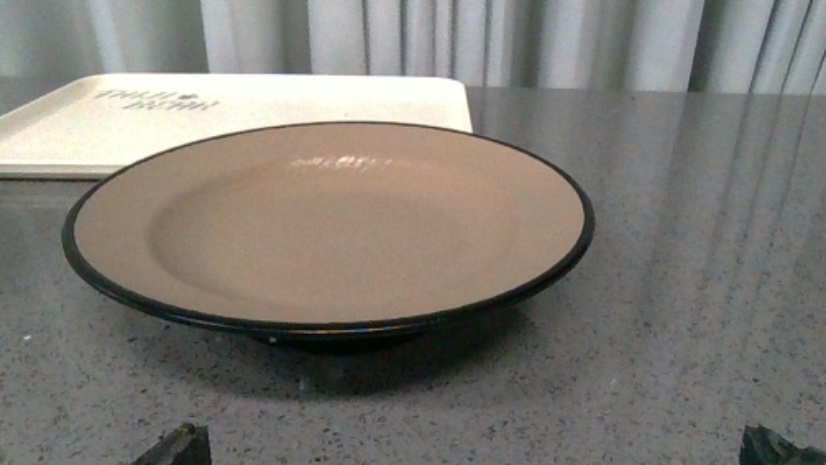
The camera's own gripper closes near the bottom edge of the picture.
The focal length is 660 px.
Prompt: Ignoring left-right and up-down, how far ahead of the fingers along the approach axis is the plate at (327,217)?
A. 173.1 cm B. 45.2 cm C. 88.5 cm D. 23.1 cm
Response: D.

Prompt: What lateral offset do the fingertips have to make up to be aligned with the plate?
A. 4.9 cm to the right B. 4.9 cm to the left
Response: B.

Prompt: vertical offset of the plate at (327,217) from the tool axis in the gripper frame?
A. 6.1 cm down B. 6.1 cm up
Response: A.

